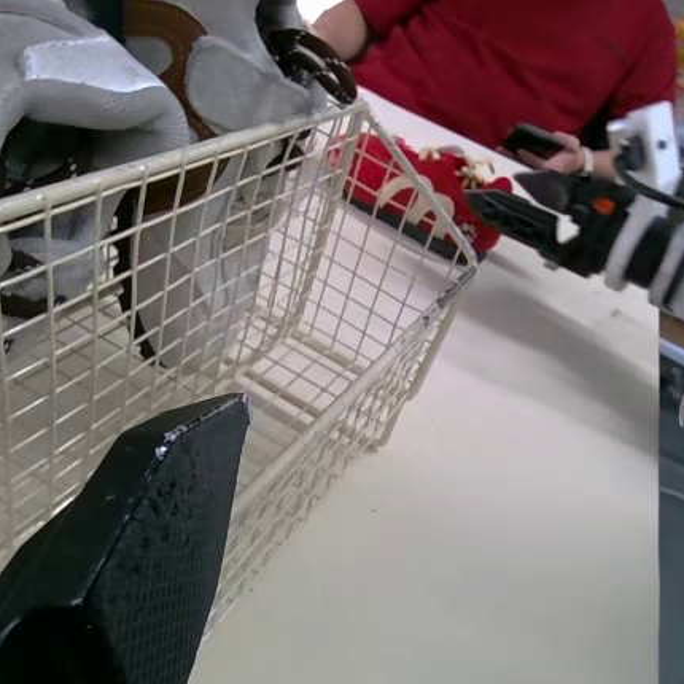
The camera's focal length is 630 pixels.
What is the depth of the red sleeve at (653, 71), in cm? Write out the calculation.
Actual size ≈ 6.9 cm
Edges: (636, 61), (675, 84)
Apparent size = √((675 − 636)² + (84 − 61)²) = 45 px
Distance from the camera = focal length × actual size / apparent size = 630 × 6.9 / 45 = 96.6 cm
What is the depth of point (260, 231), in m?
0.22
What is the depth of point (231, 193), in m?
0.19
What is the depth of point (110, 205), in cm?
14.8
